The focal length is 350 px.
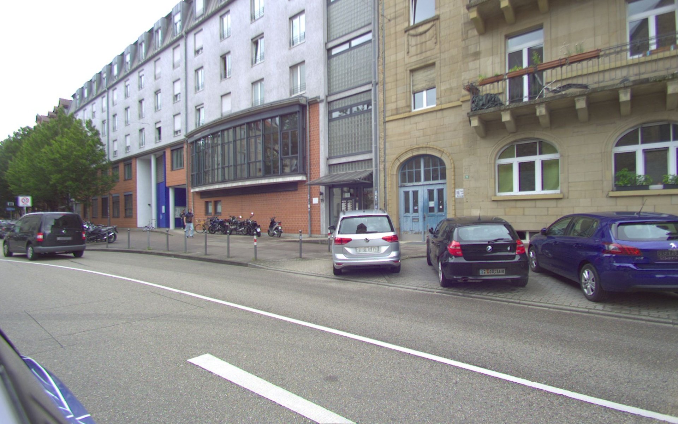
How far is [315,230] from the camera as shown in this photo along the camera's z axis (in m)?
18.9

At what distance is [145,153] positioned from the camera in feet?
108

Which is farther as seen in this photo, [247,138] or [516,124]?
[247,138]

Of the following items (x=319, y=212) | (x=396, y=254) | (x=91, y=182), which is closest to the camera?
(x=396, y=254)

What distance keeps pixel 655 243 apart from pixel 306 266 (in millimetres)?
7897

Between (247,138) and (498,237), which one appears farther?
(247,138)

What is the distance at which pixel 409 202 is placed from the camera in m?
17.1

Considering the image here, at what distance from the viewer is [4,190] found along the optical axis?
153 feet

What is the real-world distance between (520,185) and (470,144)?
2.24 m

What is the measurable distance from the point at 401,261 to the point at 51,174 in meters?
36.3

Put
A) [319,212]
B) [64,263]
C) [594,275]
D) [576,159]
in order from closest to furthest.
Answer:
1. [594,275]
2. [576,159]
3. [64,263]
4. [319,212]

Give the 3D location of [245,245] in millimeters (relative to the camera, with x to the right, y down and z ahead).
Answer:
(-4267, 1644, 17057)

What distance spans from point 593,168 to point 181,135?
90.4 ft

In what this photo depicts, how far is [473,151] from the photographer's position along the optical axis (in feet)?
42.7

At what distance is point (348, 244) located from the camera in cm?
850

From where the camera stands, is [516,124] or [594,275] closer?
[594,275]

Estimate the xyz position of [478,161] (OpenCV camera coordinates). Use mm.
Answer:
(5294, -1752, 12914)

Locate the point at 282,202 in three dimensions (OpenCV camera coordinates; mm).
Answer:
(-2990, -480, 20549)

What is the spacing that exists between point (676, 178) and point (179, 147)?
97.4 ft

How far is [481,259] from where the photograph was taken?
6.75 metres

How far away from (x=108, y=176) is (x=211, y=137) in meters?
23.3

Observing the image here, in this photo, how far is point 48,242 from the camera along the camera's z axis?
42.2 feet

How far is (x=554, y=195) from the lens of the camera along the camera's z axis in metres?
11.3
